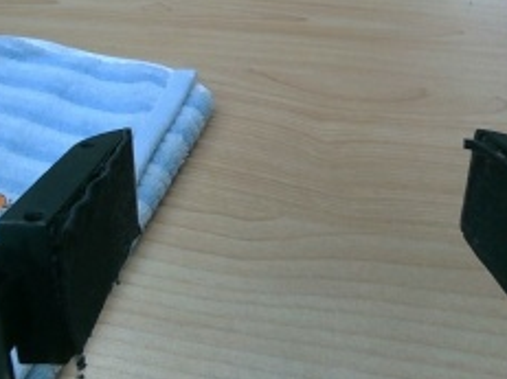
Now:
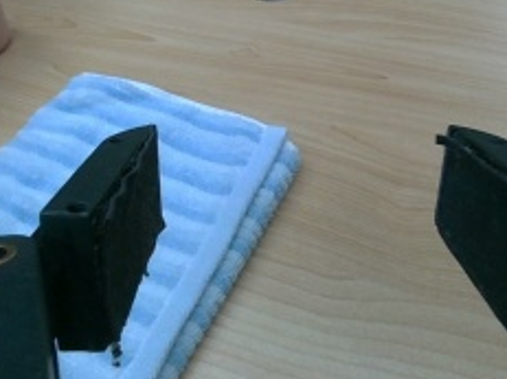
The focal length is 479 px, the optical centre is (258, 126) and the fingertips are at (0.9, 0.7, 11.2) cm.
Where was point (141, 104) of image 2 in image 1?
[36, 60]
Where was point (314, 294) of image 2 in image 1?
[231, 238]
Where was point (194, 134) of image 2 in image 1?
[95, 86]
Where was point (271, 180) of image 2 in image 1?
[179, 124]
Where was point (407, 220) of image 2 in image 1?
[330, 154]
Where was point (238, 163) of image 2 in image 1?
[142, 109]
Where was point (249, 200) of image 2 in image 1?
[153, 145]
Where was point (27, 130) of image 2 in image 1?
out of view
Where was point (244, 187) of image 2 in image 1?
[149, 133]
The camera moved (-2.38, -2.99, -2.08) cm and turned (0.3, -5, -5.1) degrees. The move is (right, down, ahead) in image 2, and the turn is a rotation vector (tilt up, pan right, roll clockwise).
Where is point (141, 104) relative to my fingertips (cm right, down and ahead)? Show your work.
Match in image 1: (36, 60)
Lens distortion: small
Corrected for the turn = (36, 60) rotated by (-0.3, 5, 5.1) degrees = (91, 48)
Parallax in y = 48 - 104 = -56 px
Pixels from centre = 48 - 126 = -78 px
Depth = (focal length * move down - pixels from centre * move ahead) / parallax = (479 * (-2.99) - (-78) * (-2.08)) / (-56) = (-1432.21 - 162.24) / (-56) = -1594.45 / (-56) = 28.5 cm
Right of the camera = (x - centre x) * depth / focal length = (141 - 258) * 28.5 / 479 = -7.0 cm
Down from the camera = (y - centre y) * depth / focal length = (104 - 126) * 28.5 / 479 = -1.3 cm
Offset = (right, down, depth) - fingertips = (-7.0, -1.3, 28.5) - (0.9, 0.7, 11.2) = (-7.9, -2.0, 17.3) cm
Is that point where the fingertips would close? no
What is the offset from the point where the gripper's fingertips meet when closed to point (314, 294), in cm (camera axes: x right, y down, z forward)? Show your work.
Match in image 1: (231, 238)
Lens distortion: small
Corrected for the turn = (231, 238) rotated by (-0.3, 5, 5.1) degrees = (263, 239)
Parallax in y = 239 - 294 = -55 px
Pixels from centre = 239 - 126 = 113 px
Depth = (focal length * move down - pixels from centre * move ahead) / parallax = (479 * (-2.99) - 113 * (-2.08)) / (-55) = (-1432.21 - (-235.04)) / (-55) = -1197.17 / (-55) = 21.8 cm
Right of the camera = (x - centre x) * depth / focal length = (314 - 258) * 21.8 / 479 = 2.5 cm
Down from the camera = (y - centre y) * depth / focal length = (294 - 126) * 21.8 / 479 = 7.6 cm
Offset = (right, down, depth) - fingertips = (2.5, 7.6, 21.8) - (0.9, 0.7, 11.2) = (1.6, 6.9, 10.6) cm
Is that point where the fingertips would close? no
